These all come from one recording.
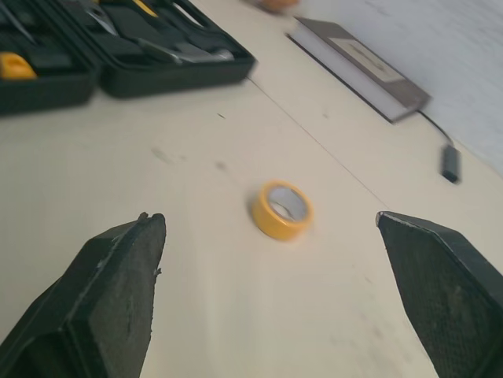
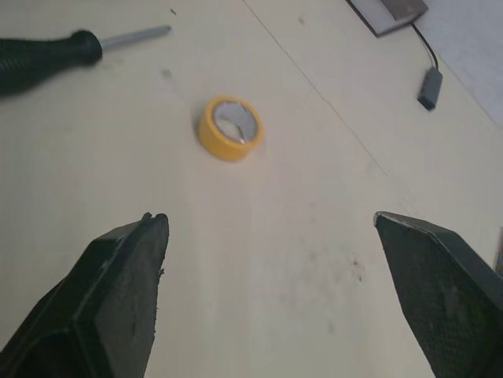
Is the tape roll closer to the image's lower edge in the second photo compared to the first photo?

no

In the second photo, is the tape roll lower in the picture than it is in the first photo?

no

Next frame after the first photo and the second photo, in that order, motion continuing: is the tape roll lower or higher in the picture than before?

higher

